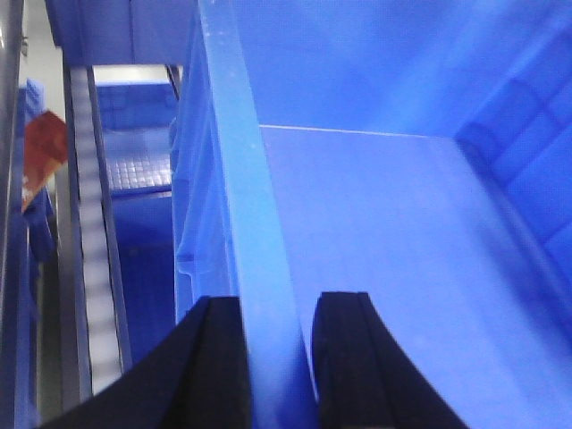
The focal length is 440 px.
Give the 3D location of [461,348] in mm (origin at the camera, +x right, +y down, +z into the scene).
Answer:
(128, 105, 300)

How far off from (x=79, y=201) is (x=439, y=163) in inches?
14.14

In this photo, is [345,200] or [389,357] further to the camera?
[345,200]

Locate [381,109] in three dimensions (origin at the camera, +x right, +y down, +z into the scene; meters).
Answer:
(0.091, -0.072, 0.375)

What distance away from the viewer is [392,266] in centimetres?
32.4

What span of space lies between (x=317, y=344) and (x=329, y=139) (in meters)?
0.294

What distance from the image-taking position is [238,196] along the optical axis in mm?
108

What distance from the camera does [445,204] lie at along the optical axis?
0.373m

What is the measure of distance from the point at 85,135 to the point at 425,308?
432 mm

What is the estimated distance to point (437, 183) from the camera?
0.382 metres

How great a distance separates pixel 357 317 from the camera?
92 millimetres

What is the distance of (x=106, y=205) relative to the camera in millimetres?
470

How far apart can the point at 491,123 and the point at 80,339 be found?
402 mm

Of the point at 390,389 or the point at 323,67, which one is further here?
the point at 323,67

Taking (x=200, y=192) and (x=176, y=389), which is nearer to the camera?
(x=176, y=389)

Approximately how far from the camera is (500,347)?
30.8 centimetres

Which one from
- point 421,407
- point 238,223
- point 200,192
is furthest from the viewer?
point 200,192

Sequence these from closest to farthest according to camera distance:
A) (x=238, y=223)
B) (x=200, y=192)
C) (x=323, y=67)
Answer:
(x=238, y=223) < (x=200, y=192) < (x=323, y=67)

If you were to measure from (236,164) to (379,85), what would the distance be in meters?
0.265

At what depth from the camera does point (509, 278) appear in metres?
0.346

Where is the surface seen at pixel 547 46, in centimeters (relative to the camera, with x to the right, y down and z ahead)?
(22.2, -12.0, 35.7)

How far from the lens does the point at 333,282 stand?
30.3cm

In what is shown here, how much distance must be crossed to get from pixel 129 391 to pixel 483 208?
372 millimetres
